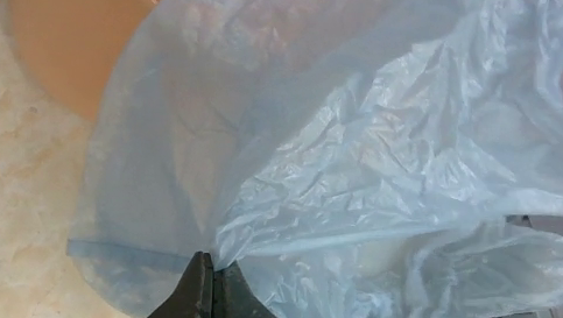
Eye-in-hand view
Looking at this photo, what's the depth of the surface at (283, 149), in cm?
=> Around 16.2 centimetres
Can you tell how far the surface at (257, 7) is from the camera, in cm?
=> Around 18.6 centimetres
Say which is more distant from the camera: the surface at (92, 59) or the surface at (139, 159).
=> The surface at (92, 59)
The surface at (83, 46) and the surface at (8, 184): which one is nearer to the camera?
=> The surface at (83, 46)
